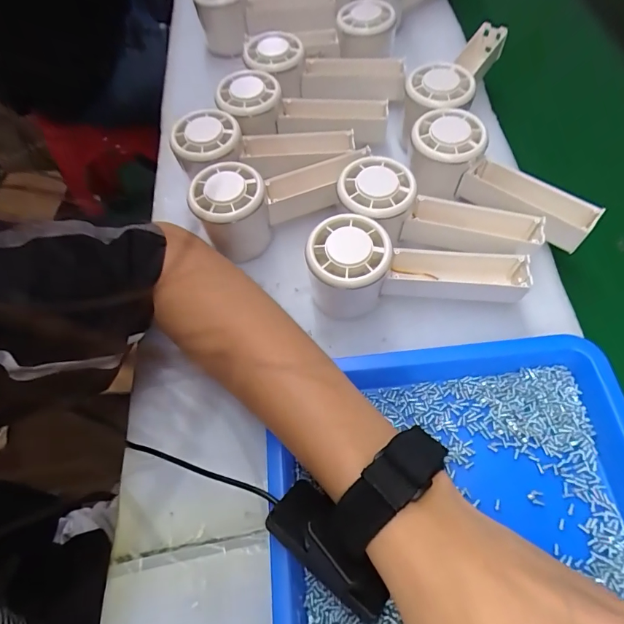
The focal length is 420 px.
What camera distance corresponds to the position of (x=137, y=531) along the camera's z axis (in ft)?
0.869

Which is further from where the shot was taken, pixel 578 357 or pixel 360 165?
pixel 360 165

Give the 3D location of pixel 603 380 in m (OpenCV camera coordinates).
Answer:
(0.185, 0.044, 0.266)

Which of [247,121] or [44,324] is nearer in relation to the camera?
[44,324]

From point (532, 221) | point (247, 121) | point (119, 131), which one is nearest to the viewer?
point (532, 221)

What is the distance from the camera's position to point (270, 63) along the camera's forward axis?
0.369 metres

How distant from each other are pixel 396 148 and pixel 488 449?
0.993 ft

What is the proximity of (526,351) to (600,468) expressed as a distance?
0.081m

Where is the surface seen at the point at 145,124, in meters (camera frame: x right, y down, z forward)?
(-0.387, -0.437, 0.972)

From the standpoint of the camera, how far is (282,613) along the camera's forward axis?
22.3cm

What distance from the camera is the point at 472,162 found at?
1.042 ft

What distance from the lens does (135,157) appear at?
1058mm

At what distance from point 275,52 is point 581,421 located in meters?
0.386

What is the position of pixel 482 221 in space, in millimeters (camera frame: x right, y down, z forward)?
(132, -70, 323)

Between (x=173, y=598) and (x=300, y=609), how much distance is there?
7.5cm

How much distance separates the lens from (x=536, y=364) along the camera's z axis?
0.929 ft

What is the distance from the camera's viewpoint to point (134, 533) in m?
0.265

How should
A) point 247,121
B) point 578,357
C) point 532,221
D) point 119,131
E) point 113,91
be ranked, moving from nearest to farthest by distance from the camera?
point 578,357
point 532,221
point 247,121
point 113,91
point 119,131

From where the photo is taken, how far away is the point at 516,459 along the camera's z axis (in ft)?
0.867

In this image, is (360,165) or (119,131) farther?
(119,131)

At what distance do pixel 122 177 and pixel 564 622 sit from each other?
125.3 centimetres

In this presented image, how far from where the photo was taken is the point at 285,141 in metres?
0.353

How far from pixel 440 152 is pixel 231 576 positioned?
0.322 metres
